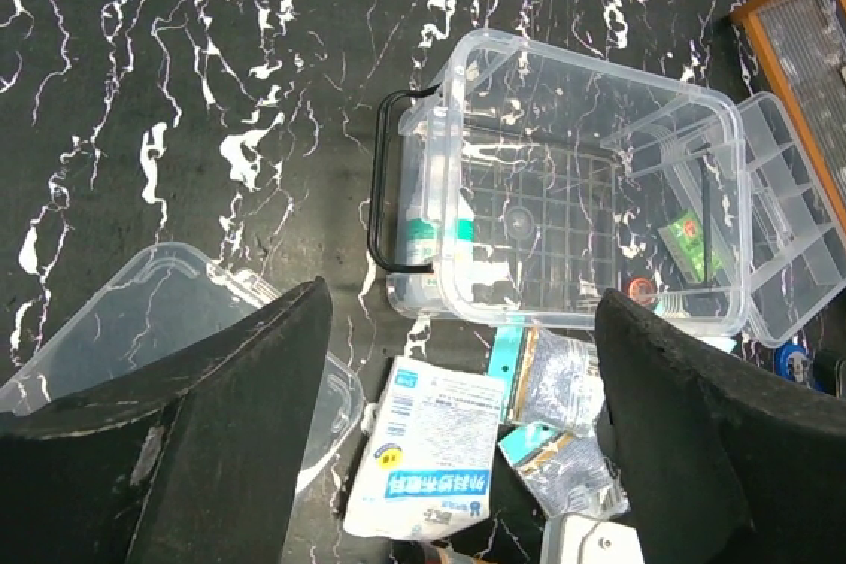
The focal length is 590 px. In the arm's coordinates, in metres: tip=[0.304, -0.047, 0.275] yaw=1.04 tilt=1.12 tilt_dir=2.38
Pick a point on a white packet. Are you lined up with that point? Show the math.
White packet: at (423, 482)
Spot straight below the gripper: (301, 323)
Gap right in the image ~ 0.081 m
Gap up in the image ~ -0.102 m
Image right, in the arm's axes = (cos(yaw), sin(yaw)) = (cos(1.04), sin(1.04)) = (0.506, 0.862)
Image up, in the arm's axes = (-sin(yaw), cos(yaw)) = (-0.862, 0.506)
Move = gap right * image right + gap up * image up = 0.081 * (0.506, 0.862) + (-0.102) * (-0.862, 0.506) = (0.129, 0.018) m
Target = tip + move = (0.304, -0.047) + (0.129, 0.018) = (0.433, -0.029) m
Length of the move = sqrt(0.129**2 + 0.018**2) = 0.130 m
Lined up (within 0.02 m)? 0.130 >= 0.02, so no
